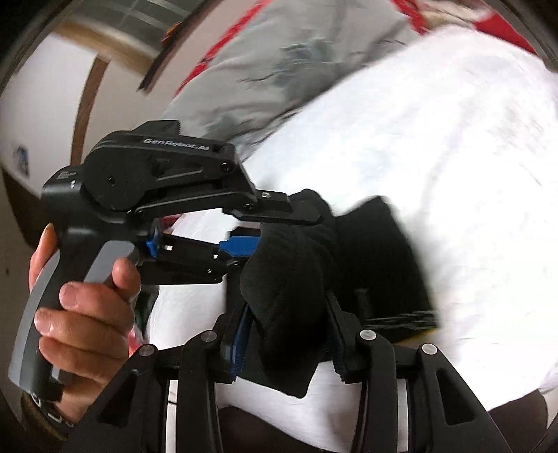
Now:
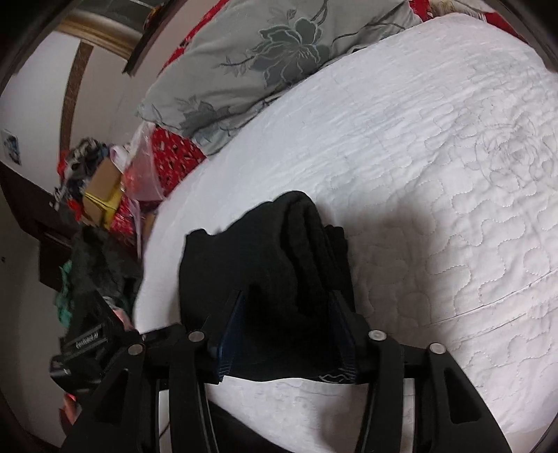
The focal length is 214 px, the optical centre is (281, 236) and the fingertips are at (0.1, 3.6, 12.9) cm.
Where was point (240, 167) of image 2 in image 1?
[270, 172]
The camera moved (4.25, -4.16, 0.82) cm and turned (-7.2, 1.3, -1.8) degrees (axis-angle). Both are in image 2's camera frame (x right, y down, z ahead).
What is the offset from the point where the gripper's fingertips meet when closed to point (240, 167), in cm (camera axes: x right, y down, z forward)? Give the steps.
Match in image 1: (270, 172)
Lens distortion: small
Corrected for the turn = (270, 172) rotated by (7.2, -1.3, 1.8) degrees = (267, 141)
Disparity in x = 267 - 240 = 27 px
Pixels from centre = 267 - 281 = -14 px
Depth = (focal length · move right - pixels from centre · move ahead) / disparity = (214 · 4.25 - (-14) · 0.82) / 27 = (909.5 - (-11.48)) / 27 = 920.98 / 27 = 34.1 cm
Right of the camera ≈ -6.8 cm
Down from the camera ≈ -11.6 cm
From the fingertips = (right, down, depth) - fingertips = (-6.8, -11.6, 34.1) - (0.1, 3.6, 12.9) = (-6.9, -15.2, 21.2) cm
Would closing now pinch that exact spot? no
